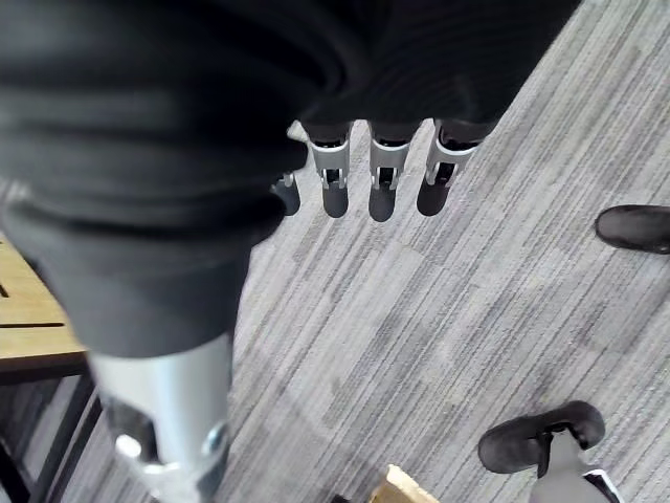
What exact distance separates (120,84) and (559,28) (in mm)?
80

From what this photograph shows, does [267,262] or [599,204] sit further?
[267,262]

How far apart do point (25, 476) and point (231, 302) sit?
1381 mm

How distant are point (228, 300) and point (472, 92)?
0.238ft

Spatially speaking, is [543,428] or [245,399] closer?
[543,428]

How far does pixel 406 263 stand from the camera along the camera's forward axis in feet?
2.00

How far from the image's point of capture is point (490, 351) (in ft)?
1.79

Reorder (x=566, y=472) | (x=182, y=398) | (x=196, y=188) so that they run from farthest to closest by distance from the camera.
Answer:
(x=566, y=472), (x=182, y=398), (x=196, y=188)

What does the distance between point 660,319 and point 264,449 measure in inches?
29.00

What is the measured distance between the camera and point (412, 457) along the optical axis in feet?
1.87

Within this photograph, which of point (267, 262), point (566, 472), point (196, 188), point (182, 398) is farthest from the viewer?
point (267, 262)

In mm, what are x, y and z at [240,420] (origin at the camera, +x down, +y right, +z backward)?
(347, -191, -698)

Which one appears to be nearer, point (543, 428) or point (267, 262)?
point (543, 428)

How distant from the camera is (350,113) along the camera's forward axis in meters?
0.08

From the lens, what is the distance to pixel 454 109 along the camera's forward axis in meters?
0.08

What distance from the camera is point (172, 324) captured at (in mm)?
61

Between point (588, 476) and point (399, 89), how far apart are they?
46.3 cm

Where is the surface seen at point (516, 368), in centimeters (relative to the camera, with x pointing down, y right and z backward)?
(17.6, 32.0, -53.1)

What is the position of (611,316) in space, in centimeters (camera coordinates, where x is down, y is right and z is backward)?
(8.4, 44.8, -49.1)

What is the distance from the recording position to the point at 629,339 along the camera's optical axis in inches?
18.91

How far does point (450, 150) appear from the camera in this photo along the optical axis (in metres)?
0.12

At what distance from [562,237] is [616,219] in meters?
0.07

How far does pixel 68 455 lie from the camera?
2.925 ft
